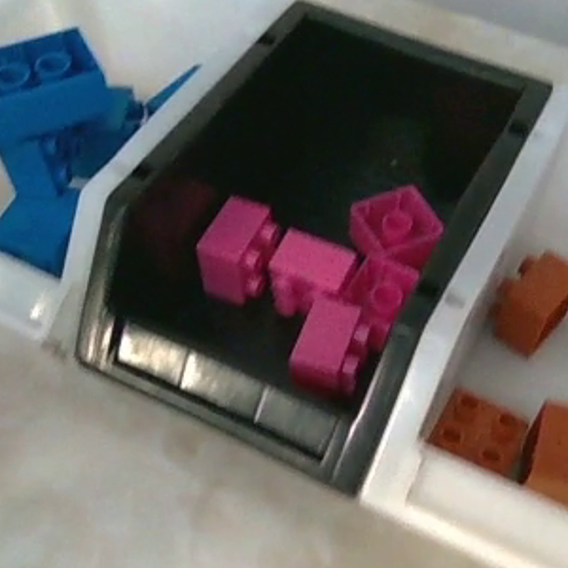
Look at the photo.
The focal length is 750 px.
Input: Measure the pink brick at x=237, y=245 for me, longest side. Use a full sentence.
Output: At full length, the pink brick at x=237, y=245 measures close to 43 mm.
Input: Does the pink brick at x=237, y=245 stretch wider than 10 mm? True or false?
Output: true
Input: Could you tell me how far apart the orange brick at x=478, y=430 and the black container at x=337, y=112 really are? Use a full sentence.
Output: The estimated distance from the black container at x=337, y=112 to the orange brick at x=478, y=430 is 166 mm.
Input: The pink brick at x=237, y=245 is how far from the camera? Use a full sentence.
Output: From the lens, the pink brick at x=237, y=245 is about 309 mm away.
